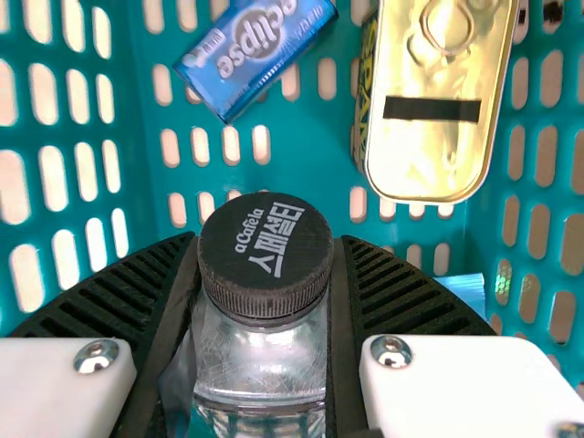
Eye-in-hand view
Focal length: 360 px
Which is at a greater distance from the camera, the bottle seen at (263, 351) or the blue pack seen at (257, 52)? The blue pack.
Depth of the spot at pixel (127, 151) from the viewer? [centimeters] Approx. 18.8 cm.
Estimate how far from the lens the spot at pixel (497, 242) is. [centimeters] Approx. 19.1 cm.
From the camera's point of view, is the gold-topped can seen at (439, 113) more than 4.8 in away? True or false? True.
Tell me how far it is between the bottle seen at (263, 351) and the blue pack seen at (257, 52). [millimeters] Approx. 135 mm.
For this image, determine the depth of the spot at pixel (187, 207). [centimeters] Approx. 21.7 cm.
